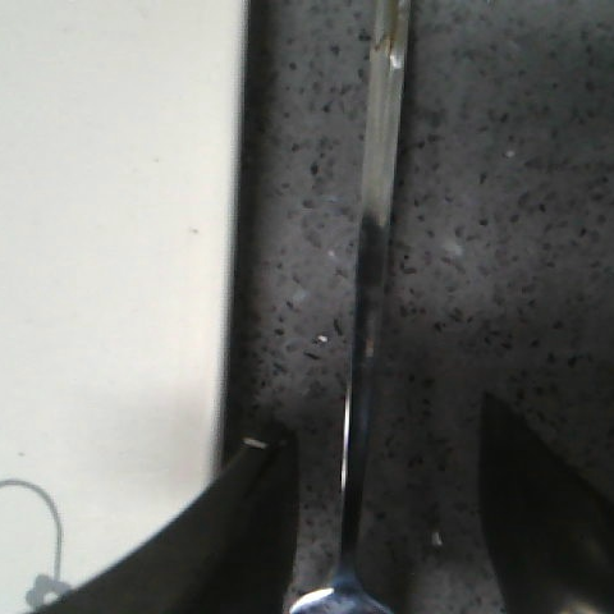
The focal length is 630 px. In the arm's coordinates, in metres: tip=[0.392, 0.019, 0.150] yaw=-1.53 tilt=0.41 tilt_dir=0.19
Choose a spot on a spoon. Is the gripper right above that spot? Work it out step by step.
Spoon: pixel (342, 595)
Where the gripper would land: (403, 433)
Gap right in the image ~ -0.015 m
Gap up in the image ~ -0.036 m
Image right, in the arm's axes = (cos(yaw), sin(yaw)) = (cos(-1.53), sin(-1.53)) = (0.041, -0.999)
Image up, in the arm's axes = (-sin(yaw), cos(yaw)) = (0.999, 0.041)
Move = gap right * image right + gap up * image up = -0.015 * (0.041, -0.999) + (-0.036) * (0.999, 0.041) = (-0.037, 0.014) m
Target = tip + move = (0.392, 0.019) + (-0.037, 0.014) = (0.355, 0.033) m
Distance to move = sqrt((-0.037)**2 + 0.014**2) = 0.040 m
Lined up (within 0.02 m)? 0.040 >= 0.02, so no
